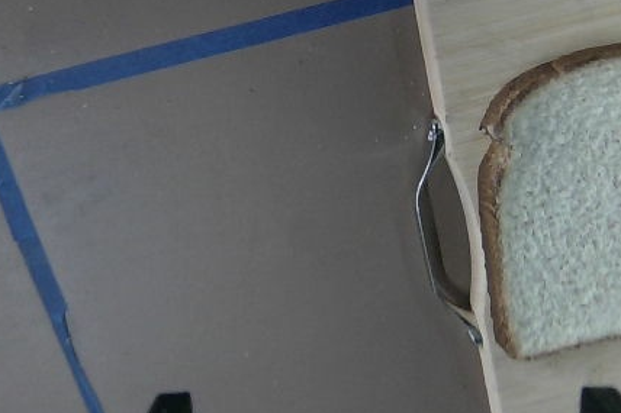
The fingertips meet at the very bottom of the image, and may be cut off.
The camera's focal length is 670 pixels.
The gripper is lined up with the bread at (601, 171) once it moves 10.2 cm right and 4.1 cm up.
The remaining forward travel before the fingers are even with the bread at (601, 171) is 13.3 cm.
